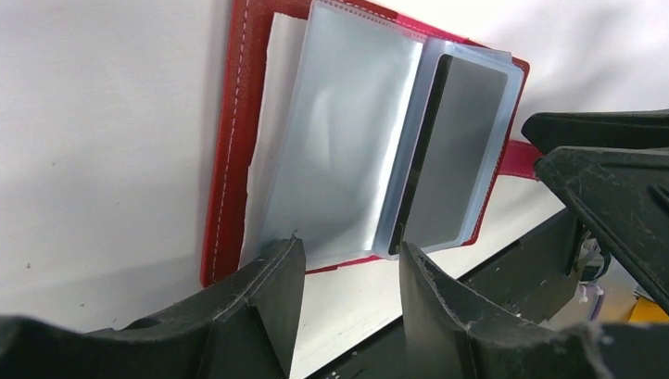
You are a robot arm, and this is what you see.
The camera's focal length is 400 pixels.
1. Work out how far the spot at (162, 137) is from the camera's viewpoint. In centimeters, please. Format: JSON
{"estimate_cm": 11.6}
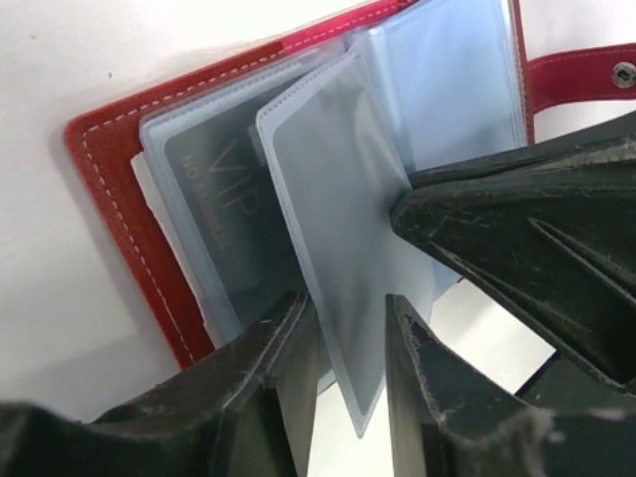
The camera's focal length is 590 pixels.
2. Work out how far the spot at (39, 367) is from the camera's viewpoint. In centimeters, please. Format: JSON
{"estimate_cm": 13.5}
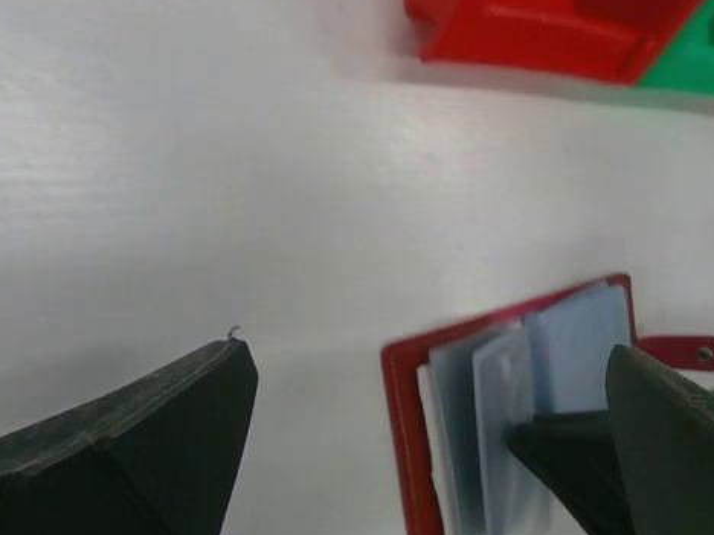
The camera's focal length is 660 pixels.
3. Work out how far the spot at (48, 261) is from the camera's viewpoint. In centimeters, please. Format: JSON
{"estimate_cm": 21.1}
